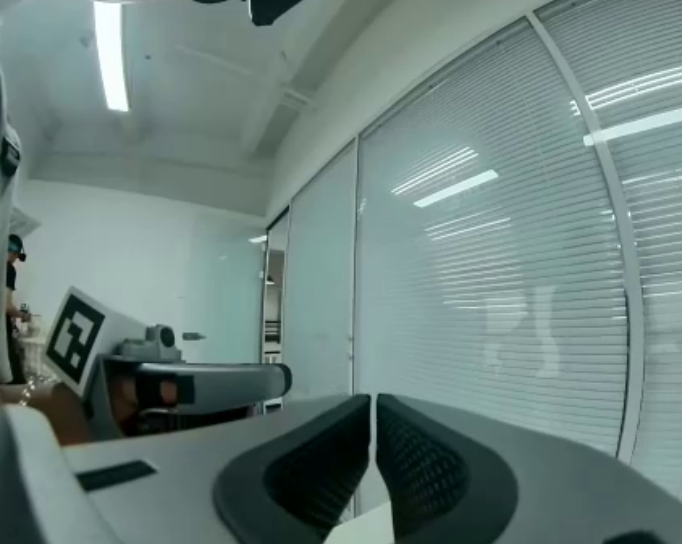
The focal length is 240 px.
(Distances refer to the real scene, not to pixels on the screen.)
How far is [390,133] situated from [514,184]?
76.3 centimetres

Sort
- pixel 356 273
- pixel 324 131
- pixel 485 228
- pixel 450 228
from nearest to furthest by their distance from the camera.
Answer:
pixel 485 228 < pixel 450 228 < pixel 356 273 < pixel 324 131

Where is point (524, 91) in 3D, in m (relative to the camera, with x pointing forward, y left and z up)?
(0.565, -0.579, 0.619)

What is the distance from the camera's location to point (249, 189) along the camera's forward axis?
122.83 inches

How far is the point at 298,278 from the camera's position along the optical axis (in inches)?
73.79

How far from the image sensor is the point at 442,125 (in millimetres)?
872

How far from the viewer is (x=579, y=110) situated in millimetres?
414

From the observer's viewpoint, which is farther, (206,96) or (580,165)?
(206,96)

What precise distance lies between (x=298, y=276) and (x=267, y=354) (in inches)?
57.18

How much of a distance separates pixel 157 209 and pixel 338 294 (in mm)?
2573

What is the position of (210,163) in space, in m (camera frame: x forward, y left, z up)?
(2.928, 1.707, 1.387)

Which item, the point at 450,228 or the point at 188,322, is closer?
the point at 450,228

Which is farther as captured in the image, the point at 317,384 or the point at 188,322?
the point at 188,322

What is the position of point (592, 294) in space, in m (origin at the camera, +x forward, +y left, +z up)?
(0.400, -0.595, -0.050)

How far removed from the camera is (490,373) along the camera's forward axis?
1.976 feet

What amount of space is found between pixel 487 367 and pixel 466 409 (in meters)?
0.16

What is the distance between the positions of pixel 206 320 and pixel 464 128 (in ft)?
9.46

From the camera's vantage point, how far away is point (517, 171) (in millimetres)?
595

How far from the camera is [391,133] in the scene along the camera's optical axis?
3.759 ft

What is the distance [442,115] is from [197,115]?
3.04 metres

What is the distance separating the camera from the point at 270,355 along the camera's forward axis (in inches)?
110.51

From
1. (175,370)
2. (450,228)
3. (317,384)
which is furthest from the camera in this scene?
(317,384)

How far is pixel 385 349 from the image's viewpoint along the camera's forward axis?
3.269 feet
